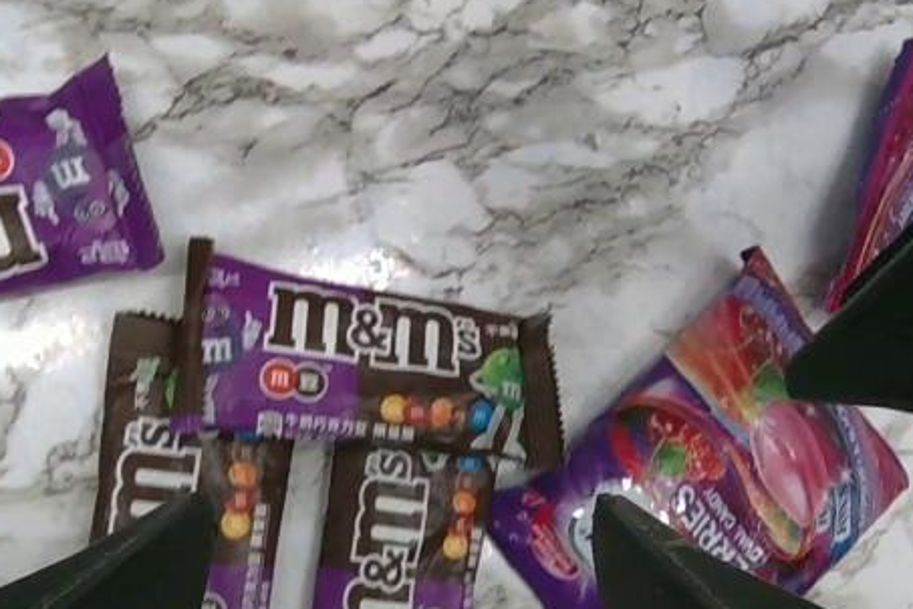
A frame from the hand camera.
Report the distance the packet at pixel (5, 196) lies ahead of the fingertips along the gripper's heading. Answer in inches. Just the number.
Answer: 4.2
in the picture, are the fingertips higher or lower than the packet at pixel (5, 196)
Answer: lower
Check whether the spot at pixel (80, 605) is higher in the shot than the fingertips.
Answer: no
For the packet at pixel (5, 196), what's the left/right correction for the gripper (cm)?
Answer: left: 11.4
